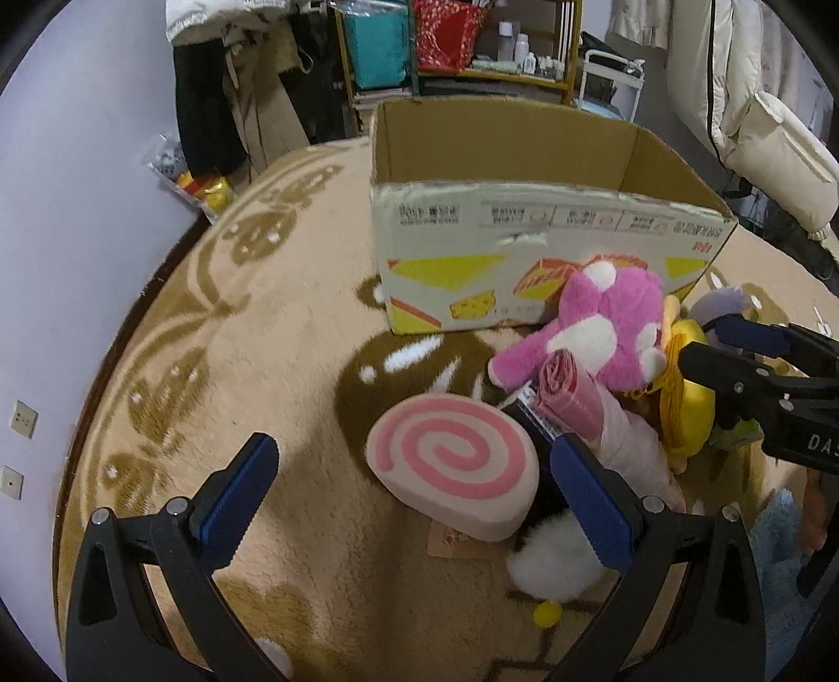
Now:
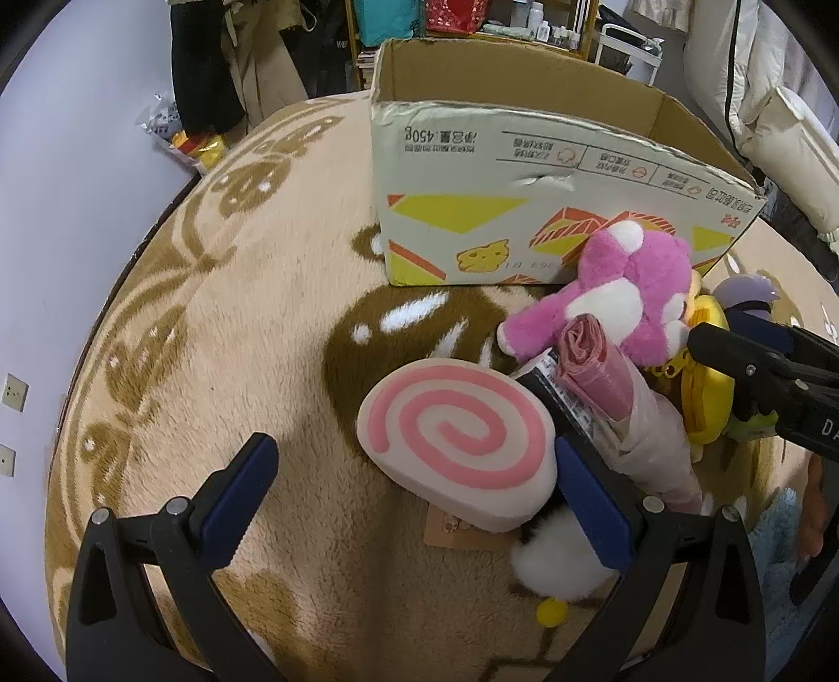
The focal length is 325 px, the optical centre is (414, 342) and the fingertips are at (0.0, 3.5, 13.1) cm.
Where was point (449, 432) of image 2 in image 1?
[444, 453]
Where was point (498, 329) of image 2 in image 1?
[488, 365]
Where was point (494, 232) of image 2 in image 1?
[480, 284]
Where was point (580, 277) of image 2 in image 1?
[560, 316]
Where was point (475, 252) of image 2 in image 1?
[465, 302]
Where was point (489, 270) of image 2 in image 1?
[479, 317]
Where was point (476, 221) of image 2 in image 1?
[464, 277]
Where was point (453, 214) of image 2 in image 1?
[444, 273]
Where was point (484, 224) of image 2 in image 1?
[471, 279]
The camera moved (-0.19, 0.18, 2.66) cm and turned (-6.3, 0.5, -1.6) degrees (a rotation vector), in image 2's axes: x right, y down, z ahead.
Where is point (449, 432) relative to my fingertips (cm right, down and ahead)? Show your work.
Match in image 1: (444, 453)
Lens distortion: too large to triangulate
Depth ≈ 11.1 cm
Right of the camera = (x − centre x) × depth ÷ focal length = (449 − 414) × 11.1 ÷ 325 = 1.2 cm
Down from the camera = (y − centre y) × depth ÷ focal length = (432 − 342) × 11.1 ÷ 325 = 3.1 cm
From the fingertips = (right, down, depth) − fingertips = (1.2, 3.1, 11.1) − (0.0, 3.5, 13.1) = (1.2, -0.4, -2.0) cm
Between the fingers? yes
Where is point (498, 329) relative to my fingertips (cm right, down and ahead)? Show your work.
Match in image 1: (488, 365)
Lens distortion: too large to triangulate
Depth ≈ 17.3 cm
Right of the camera = (x − centre x) × depth ÷ focal length = (498 − 414) × 17.3 ÷ 325 = 4.5 cm
Down from the camera = (y − centre y) × depth ÷ focal length = (329 − 342) × 17.3 ÷ 325 = -0.7 cm
From the fingertips = (right, down, depth) − fingertips = (4.5, -0.7, 17.3) − (0.0, 3.5, 13.1) = (4.5, -4.2, 4.2) cm
Between the fingers? no
